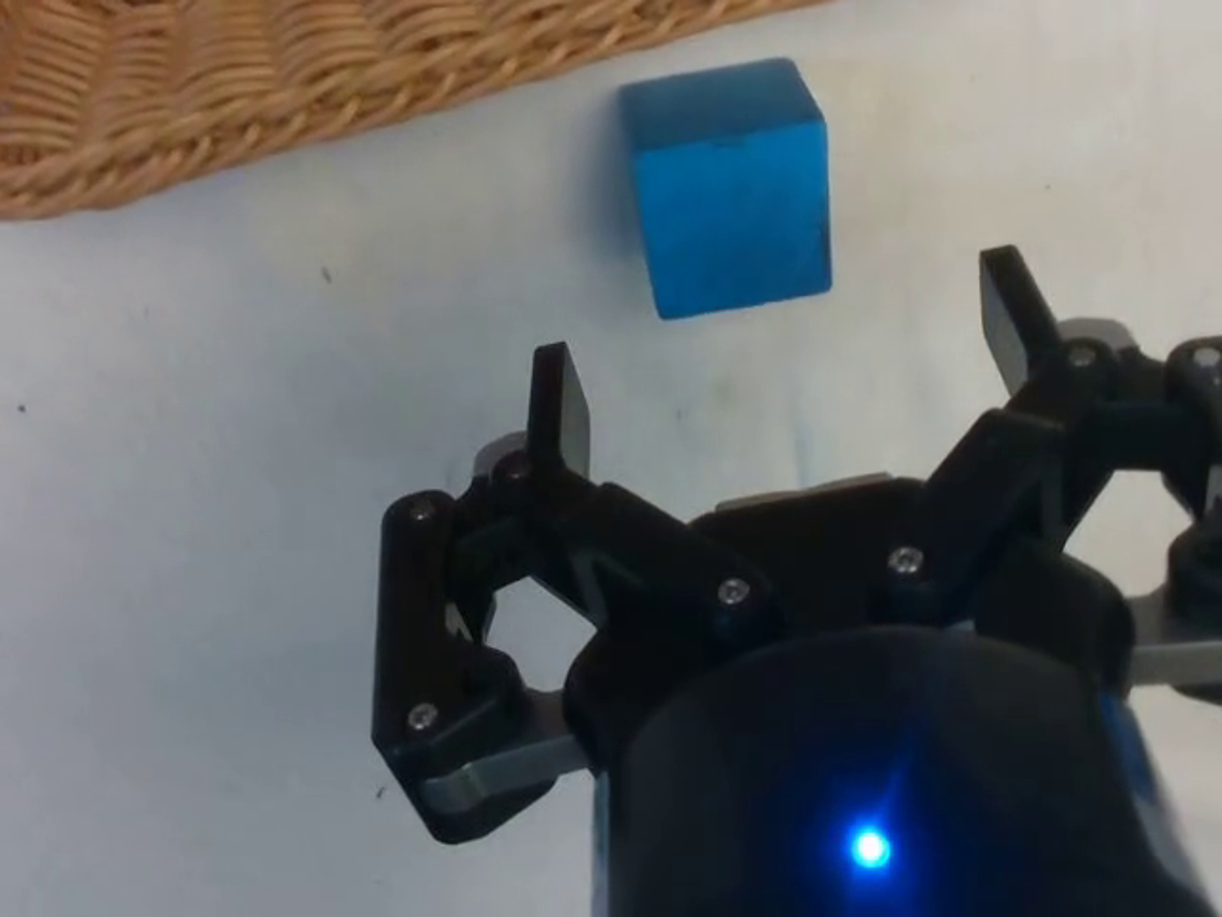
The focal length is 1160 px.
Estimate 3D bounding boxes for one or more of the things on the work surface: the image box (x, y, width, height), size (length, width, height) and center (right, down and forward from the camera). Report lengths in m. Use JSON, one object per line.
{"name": "blue cube", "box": [621, 59, 211, 260], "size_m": [0.048, 0.048, 0.050], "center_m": [0.030, -0.076, 0.320]}

